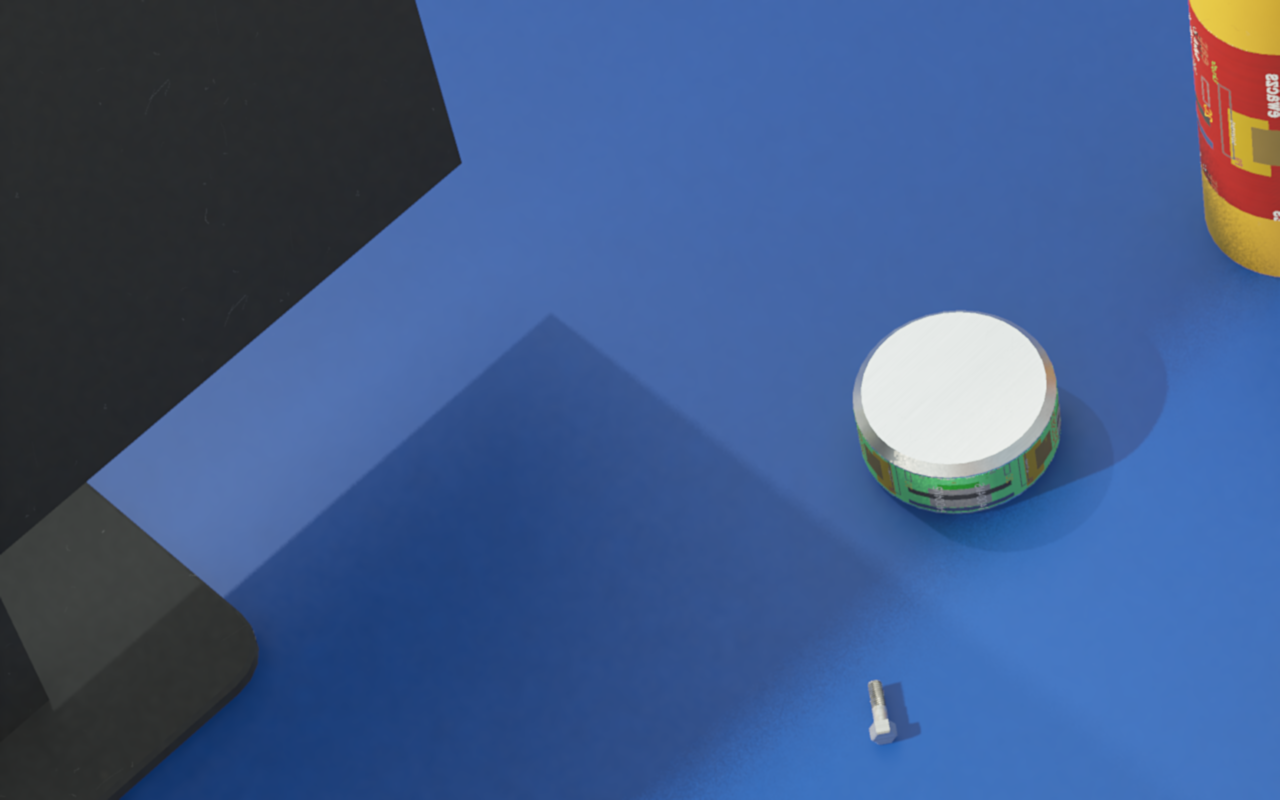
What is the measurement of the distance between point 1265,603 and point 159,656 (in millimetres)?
459

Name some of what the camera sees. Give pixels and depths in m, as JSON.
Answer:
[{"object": "bolt", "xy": [880, 715], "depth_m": 1.857}]

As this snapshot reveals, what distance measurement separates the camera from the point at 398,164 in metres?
1.935

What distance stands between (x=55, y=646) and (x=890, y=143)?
430mm

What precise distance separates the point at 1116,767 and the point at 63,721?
1.432ft

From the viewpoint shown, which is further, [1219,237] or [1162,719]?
[1219,237]

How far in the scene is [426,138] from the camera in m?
1.939

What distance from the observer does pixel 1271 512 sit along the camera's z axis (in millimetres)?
1895

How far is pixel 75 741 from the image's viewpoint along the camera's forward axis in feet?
6.246

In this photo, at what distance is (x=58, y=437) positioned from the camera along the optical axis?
1.869 meters

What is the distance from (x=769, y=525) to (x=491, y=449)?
0.130m

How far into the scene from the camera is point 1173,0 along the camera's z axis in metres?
2.059

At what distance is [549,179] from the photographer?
2.052 metres

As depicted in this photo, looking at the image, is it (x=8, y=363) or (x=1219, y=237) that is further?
(x=1219, y=237)

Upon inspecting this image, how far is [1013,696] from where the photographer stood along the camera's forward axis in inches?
73.32

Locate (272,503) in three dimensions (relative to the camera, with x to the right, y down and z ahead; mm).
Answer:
(-158, 44, 1971)

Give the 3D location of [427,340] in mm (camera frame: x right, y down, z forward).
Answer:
(-93, -26, 2010)
